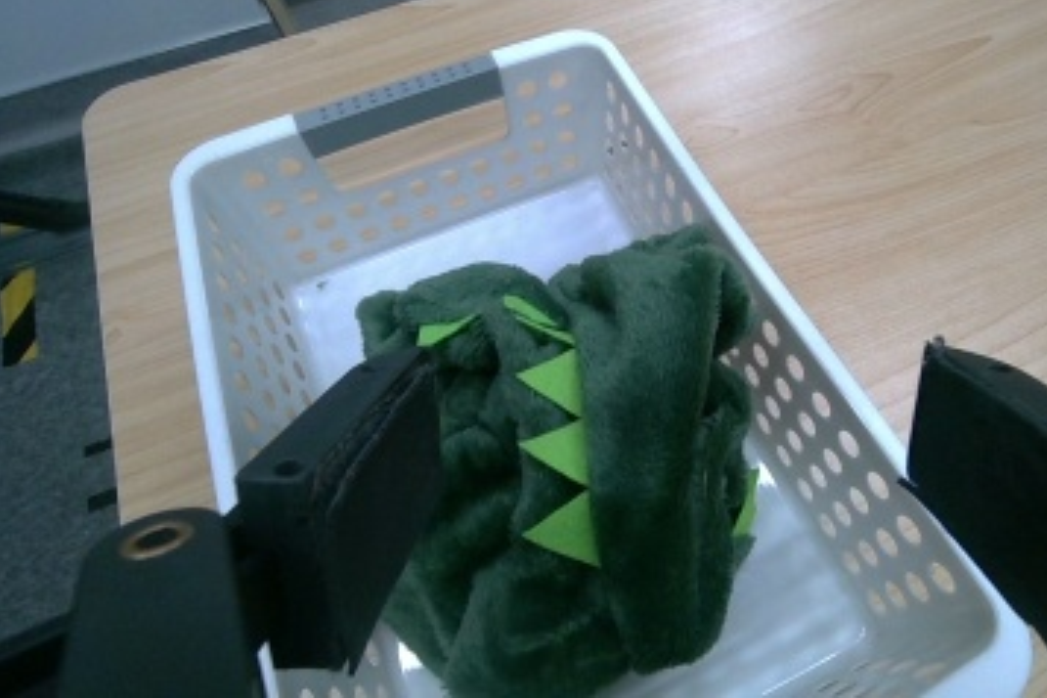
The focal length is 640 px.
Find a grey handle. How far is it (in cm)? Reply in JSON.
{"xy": [400, 107], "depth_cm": 24.5}
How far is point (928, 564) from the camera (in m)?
0.174
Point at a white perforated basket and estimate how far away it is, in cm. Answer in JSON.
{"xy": [253, 183], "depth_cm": 24.2}
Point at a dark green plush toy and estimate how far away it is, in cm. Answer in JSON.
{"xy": [590, 479], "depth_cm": 14.1}
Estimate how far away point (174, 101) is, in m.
0.353
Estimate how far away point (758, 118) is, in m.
0.338
